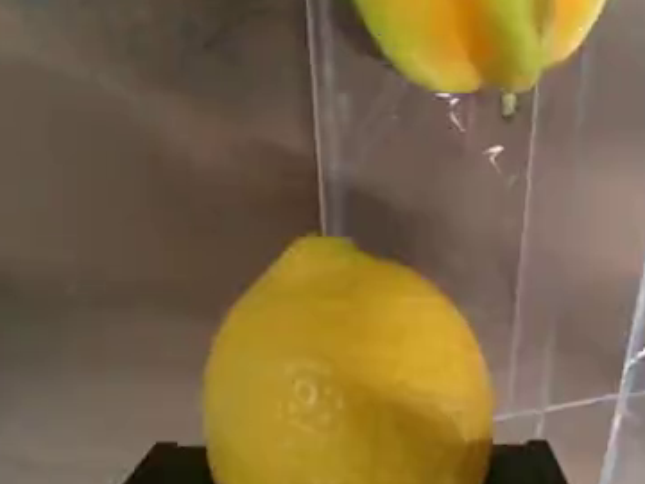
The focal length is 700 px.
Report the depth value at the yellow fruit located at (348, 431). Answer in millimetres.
about 115 mm
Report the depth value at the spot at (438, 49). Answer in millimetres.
about 162 mm
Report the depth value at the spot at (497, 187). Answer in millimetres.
about 237 mm
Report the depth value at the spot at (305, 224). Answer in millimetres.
about 233 mm
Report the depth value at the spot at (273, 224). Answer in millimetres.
about 231 mm
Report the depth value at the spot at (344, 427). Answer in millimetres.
about 116 mm
